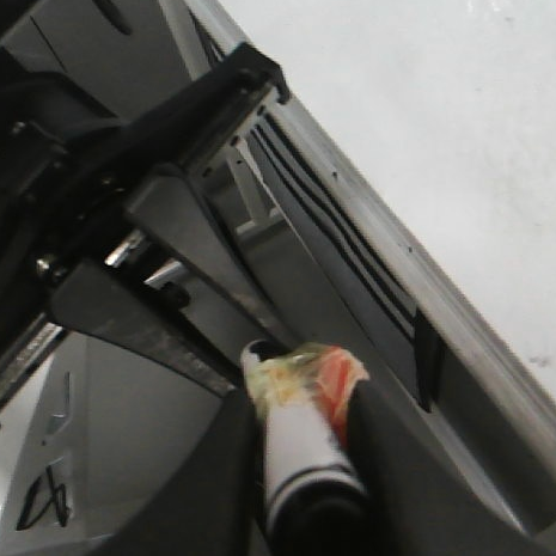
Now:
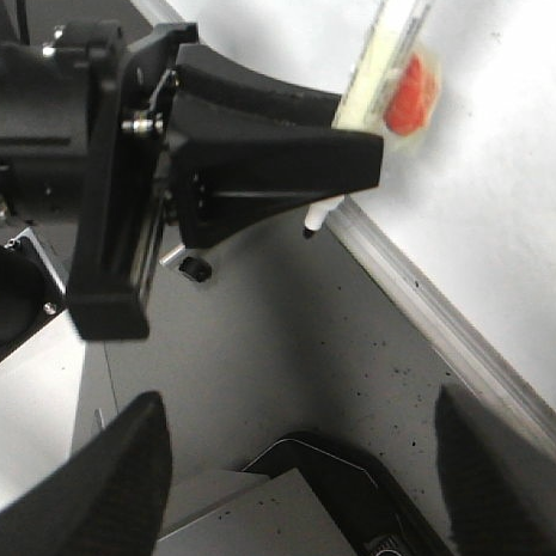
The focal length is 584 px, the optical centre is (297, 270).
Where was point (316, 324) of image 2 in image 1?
hidden
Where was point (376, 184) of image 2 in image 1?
moved
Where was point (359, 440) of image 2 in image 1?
hidden
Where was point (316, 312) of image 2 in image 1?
hidden
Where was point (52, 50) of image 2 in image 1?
moved
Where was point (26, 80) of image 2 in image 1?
moved
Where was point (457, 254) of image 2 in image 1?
[452, 219]
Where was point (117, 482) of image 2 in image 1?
on the gripper
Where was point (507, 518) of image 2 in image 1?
on the gripper
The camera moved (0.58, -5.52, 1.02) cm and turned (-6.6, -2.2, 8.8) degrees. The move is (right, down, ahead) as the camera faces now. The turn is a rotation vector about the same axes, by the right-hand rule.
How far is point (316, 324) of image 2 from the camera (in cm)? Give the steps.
Same point in image 1: hidden, so can't triangulate
Estimated depth ≈ 115.2 cm
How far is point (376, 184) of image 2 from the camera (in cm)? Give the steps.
Same point in image 1: it moved, so can't triangulate
Estimated depth ≈ 20.5 cm
